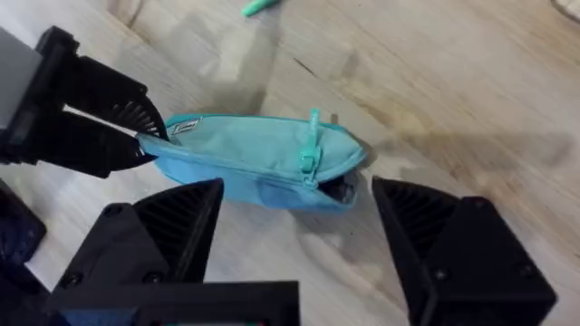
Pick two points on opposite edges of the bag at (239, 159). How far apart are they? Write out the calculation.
Actual size ≈ 19.3 cm
Endpoints: (156, 159), (362, 159)
Size in pixels = 362 − 156 = 206 px
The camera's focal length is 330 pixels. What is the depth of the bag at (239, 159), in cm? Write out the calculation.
Distance from the camera = focal length × actual size / size in pixels = 330 × 19.3 / 206 = 30.9 cm
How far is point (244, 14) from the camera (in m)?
0.37
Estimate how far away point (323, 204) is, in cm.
27.7
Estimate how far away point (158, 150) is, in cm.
29.4
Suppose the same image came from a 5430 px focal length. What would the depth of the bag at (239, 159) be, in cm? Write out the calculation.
Distance from the camera = focal length × actual size / size in pixels = 5430 × 19.3 / 206 = 508.7 cm
